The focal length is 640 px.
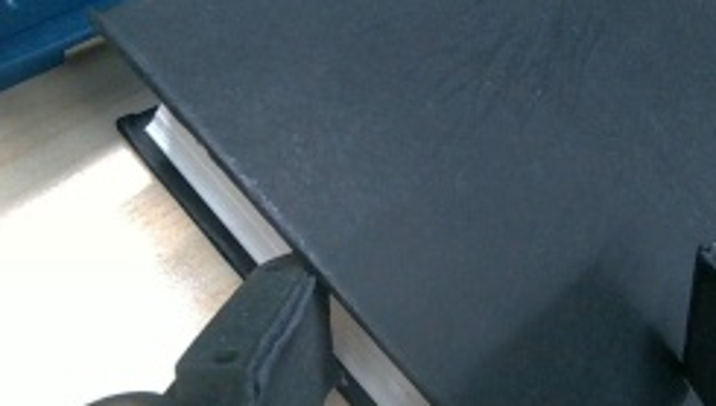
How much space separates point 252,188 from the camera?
8.9cm

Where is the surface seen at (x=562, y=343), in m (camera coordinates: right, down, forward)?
(0.029, 0.020, 0.087)

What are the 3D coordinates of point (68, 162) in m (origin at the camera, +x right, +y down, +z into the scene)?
(-0.053, -0.007, 0.127)

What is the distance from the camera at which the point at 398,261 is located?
0.288 ft

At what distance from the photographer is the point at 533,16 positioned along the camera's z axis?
123mm

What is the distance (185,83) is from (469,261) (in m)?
0.047

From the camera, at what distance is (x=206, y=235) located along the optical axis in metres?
0.124

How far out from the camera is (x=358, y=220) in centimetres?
8.9

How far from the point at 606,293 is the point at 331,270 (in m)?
0.042

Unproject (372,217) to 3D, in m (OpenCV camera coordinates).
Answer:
(0.002, 0.002, 0.090)

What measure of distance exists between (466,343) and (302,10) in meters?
0.059

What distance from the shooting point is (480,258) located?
0.090m

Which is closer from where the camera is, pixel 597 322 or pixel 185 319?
pixel 597 322

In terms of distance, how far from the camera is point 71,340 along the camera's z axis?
0.112 meters

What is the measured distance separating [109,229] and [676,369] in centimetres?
10.1

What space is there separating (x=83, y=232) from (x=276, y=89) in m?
0.050

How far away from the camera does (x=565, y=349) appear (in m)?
0.086

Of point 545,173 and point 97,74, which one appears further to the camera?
point 97,74

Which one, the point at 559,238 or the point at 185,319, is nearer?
the point at 559,238

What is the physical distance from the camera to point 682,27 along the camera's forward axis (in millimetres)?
139
